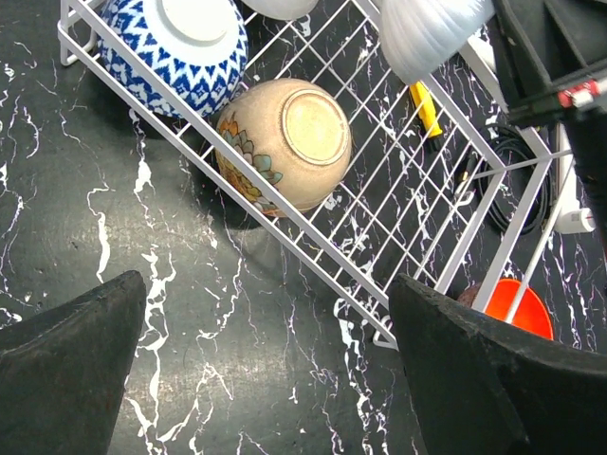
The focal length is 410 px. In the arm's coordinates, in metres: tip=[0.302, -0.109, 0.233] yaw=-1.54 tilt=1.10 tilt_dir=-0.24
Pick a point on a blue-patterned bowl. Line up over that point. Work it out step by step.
Blue-patterned bowl: pixel (183, 33)
Going straight down, the gripper lands at: (147, 287)
Offset right in the picture ~ -0.006 m (measured in the arm's xy plane; from this camera angle, the point appears right of the landing spot)
Offset up in the picture ~ 0.166 m
Picture right, in the arm's axes = (cos(yaw), sin(yaw)) = (cos(-1.54), sin(-1.54)) = (0.031, -1.000)
Picture up, in the arm's axes = (-sin(yaw), cos(yaw)) = (1.000, 0.031)
Move = offset right * picture right + offset up * picture up = -0.006 * (0.031, -1.000) + 0.166 * (1.000, 0.031) = (0.166, 0.011) m
Target = tip + move = (0.302, -0.109) + (0.166, 0.011) = (0.468, -0.098) m
Distance to move = sqrt(0.166**2 + 0.011**2) = 0.166 m
Lined up already (within 0.02 m)? 0.166 >= 0.02, so no
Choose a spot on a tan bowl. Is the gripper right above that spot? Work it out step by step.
Tan bowl: pixel (284, 125)
Going straight down, the gripper lands at: (147, 287)
Offset right in the picture ~ 0.068 m
Offset up in the picture ~ 0.114 m
Picture right, in the arm's axes = (cos(yaw), sin(yaw)) = (cos(-1.54), sin(-1.54)) = (0.031, -1.000)
Picture up, in the arm's axes = (-sin(yaw), cos(yaw)) = (1.000, 0.031)
Move = offset right * picture right + offset up * picture up = 0.068 * (0.031, -1.000) + 0.114 * (1.000, 0.031) = (0.116, -0.064) m
Target = tip + move = (0.302, -0.109) + (0.116, -0.064) = (0.418, -0.173) m
Distance to move = sqrt(0.116**2 + (-0.064)**2) = 0.132 m
Lined up (within 0.02 m)? 0.132 >= 0.02, so no
